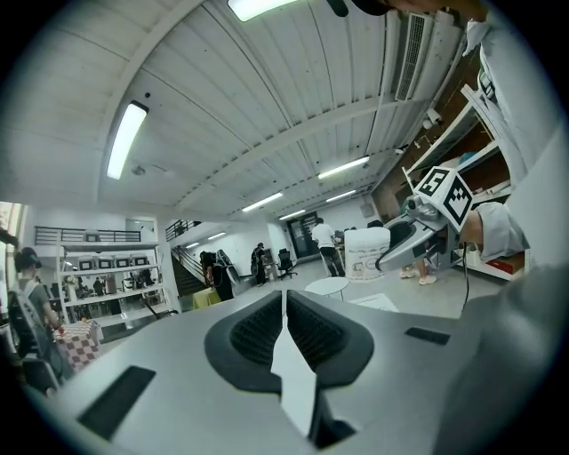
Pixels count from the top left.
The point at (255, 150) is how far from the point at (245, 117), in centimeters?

62.2 cm.

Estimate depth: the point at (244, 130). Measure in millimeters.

1675 mm.

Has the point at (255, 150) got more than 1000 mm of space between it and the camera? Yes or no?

Yes.

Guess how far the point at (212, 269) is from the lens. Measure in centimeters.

253.5 cm.

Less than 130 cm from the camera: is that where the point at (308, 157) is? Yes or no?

No.

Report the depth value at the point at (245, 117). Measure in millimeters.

1478 mm.

